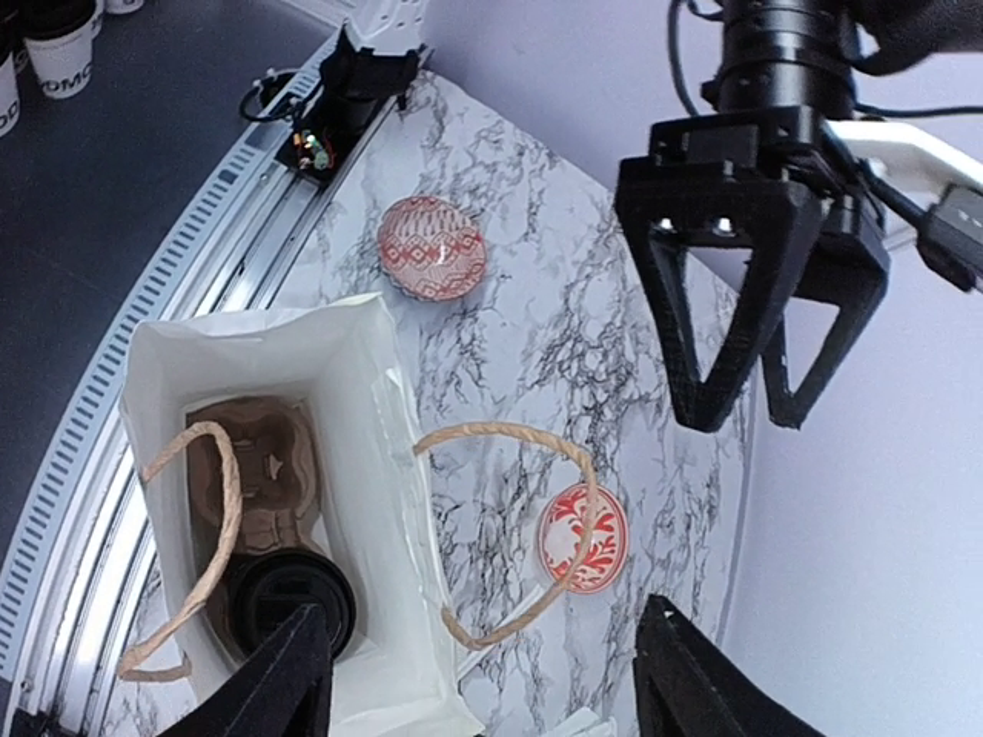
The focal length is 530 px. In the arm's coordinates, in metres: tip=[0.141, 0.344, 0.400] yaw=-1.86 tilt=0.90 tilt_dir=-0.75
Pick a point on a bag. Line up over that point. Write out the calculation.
Bag: at (357, 375)
Going straight down, the gripper lands at: (285, 561)
Offset right in the image ≈ 0.022 m
Offset up in the image ≈ 0.106 m
Image right, in the arm's axes = (cos(yaw), sin(yaw)) = (cos(-1.86), sin(-1.86)) = (-0.285, -0.958)
Image up, in the arm's axes = (-sin(yaw), cos(yaw)) = (0.958, -0.285)
Move = offset right * image right + offset up * image up = 0.022 * (-0.285, -0.958) + 0.106 * (0.958, -0.285) = (0.095, -0.051) m
New position = tip + move = (0.141, 0.344) + (0.095, -0.051) = (0.236, 0.293) m
Length of the move = sqrt(0.095^2 + (-0.051)^2) = 0.108 m
Lined up to begin with (within 0.02 m)? 0.108 >= 0.02, so no
